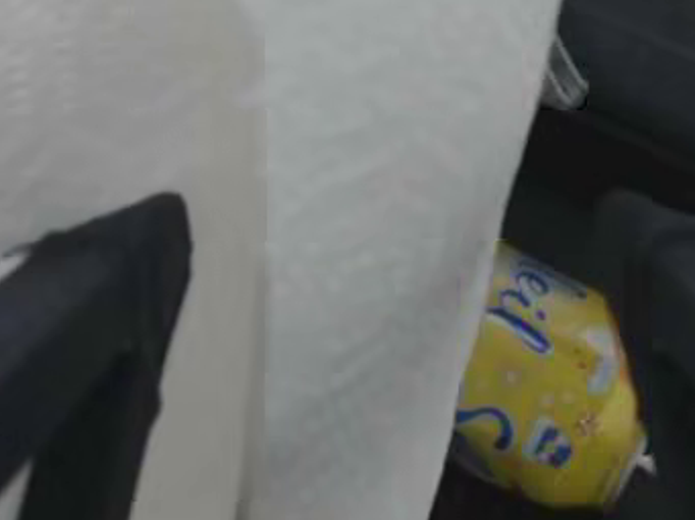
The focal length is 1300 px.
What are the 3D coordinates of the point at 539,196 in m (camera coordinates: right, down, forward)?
(0.079, -0.026, 0.532)

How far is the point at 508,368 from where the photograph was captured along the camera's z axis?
1.265 ft

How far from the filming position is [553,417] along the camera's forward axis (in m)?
0.380

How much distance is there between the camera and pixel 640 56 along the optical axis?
59.6cm

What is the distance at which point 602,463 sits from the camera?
380 millimetres

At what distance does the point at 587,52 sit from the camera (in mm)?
611

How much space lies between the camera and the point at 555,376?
381 mm

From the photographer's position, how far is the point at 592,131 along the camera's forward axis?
563 mm

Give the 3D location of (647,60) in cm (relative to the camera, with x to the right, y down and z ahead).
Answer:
(13.8, -9.2, 59.5)

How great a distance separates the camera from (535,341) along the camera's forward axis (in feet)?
1.268

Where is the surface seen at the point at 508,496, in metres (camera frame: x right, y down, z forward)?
(0.051, 0.074, 0.409)

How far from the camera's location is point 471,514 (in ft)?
1.319
